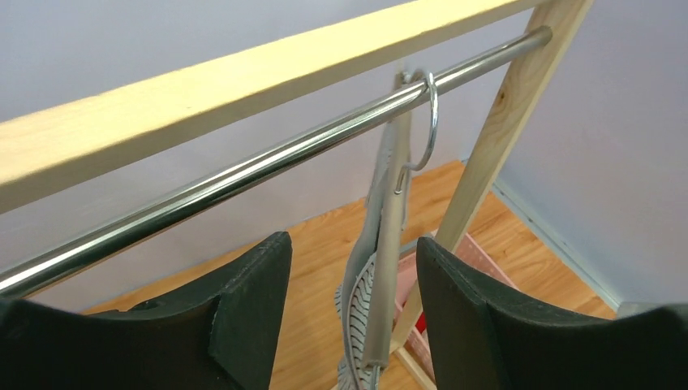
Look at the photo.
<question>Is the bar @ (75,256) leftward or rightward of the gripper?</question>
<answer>Left</answer>
